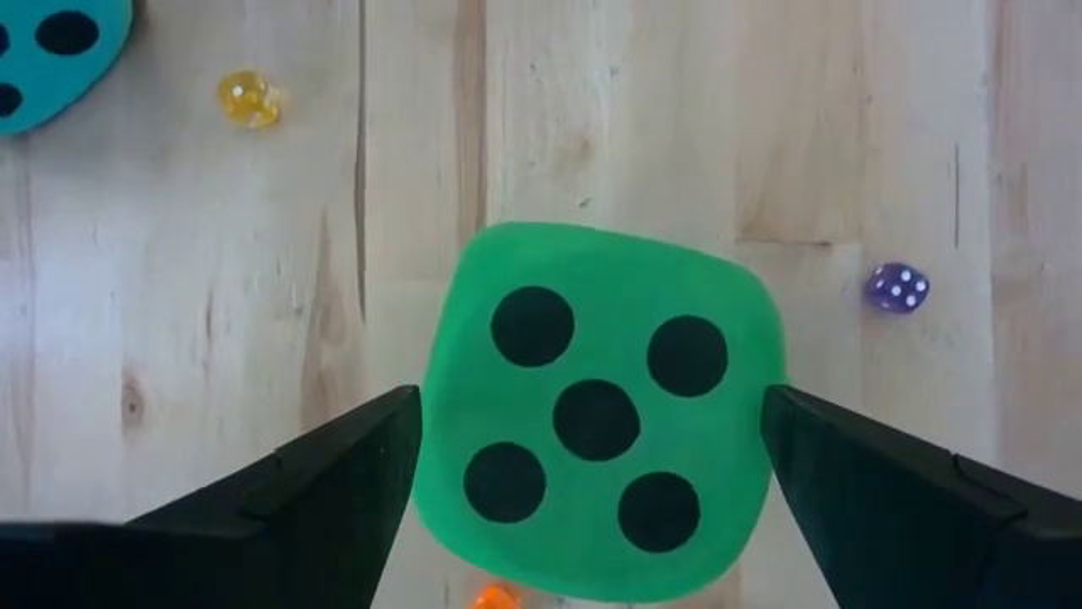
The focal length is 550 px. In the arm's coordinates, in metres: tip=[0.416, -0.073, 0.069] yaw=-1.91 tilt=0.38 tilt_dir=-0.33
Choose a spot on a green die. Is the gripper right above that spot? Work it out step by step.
Green die: pixel (606, 362)
Going straight down, the gripper lands at: (596, 404)
Offset right in the image ≈ 0.001 m
Offset up in the image ≈ 0.008 m
Image right, in the arm's axes = (cos(yaw), sin(yaw)) = (cos(-1.91), sin(-1.91)) = (-0.333, -0.943)
Image up, in the arm's axes = (-sin(yaw), cos(yaw)) = (0.943, -0.333)
Move = offset right * image right + offset up * image up = 0.001 * (-0.333, -0.943) + 0.008 * (0.943, -0.333) = (0.007, -0.004) m
Target = tip + move = (0.416, -0.073) + (0.007, -0.004) = (0.423, -0.077) m
Distance to move = sqrt(0.007^2 + (-0.004)^2) = 0.008 m
Lined up (within 0.02 m)? 0.008 < 0.02, so yes
